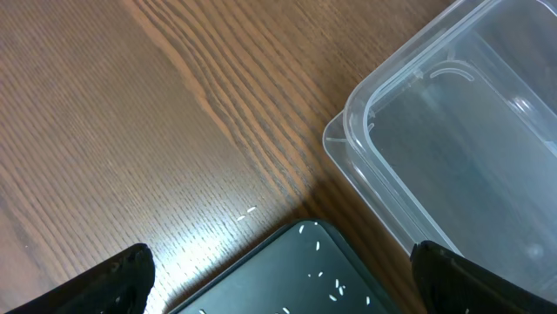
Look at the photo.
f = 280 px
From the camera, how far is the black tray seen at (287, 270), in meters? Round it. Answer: about 0.22 meters
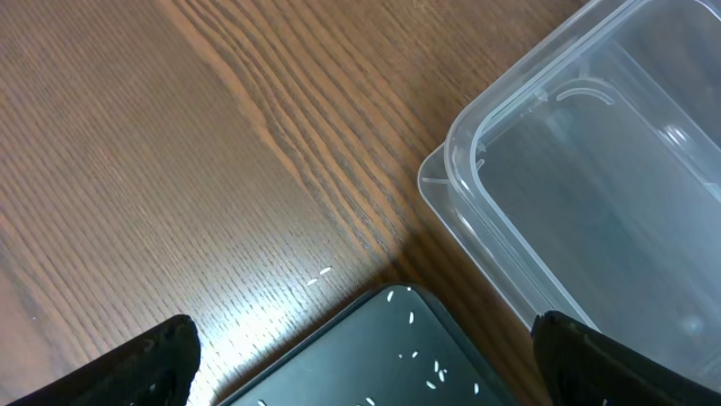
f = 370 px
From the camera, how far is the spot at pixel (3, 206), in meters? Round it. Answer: about 0.25 meters
